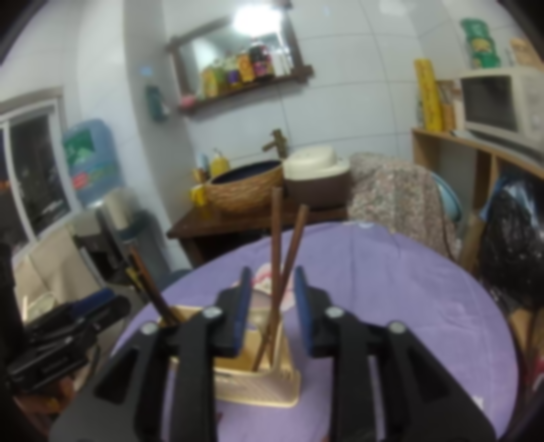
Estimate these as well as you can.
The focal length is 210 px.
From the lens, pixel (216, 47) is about 865 millimeters away.
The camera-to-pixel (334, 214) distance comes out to 699 millimeters.
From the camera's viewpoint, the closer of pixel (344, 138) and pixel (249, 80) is pixel (249, 80).
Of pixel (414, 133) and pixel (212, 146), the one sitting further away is pixel (212, 146).
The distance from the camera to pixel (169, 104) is 950 millimeters.
